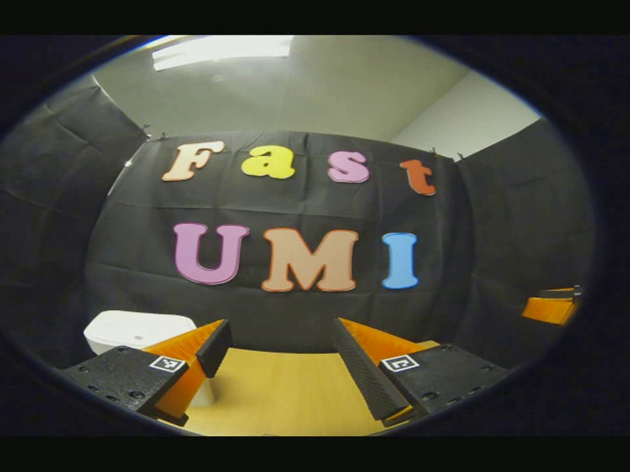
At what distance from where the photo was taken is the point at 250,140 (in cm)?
85.7

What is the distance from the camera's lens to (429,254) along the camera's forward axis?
0.767m

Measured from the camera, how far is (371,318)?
2.354ft

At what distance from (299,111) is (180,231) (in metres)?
1.664

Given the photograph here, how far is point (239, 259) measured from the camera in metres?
0.698

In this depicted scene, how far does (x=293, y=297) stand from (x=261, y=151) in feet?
2.349

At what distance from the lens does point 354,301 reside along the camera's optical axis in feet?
2.352

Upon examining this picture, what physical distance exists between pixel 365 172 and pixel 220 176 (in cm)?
61.5

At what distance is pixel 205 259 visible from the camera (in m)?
0.689

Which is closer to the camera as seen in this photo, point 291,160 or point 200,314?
point 200,314

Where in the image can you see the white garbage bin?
[139,331]

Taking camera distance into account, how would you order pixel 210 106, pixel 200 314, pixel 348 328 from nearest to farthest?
pixel 348 328
pixel 200 314
pixel 210 106

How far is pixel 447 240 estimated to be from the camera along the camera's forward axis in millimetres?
765

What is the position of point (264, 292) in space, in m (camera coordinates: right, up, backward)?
(-0.173, -0.230, -0.693)

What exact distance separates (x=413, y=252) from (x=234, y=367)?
0.799 meters

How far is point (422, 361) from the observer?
70 mm

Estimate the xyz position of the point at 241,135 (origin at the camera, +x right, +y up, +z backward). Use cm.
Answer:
(-34.4, 57.1, -86.5)

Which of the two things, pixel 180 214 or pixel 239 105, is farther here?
pixel 239 105
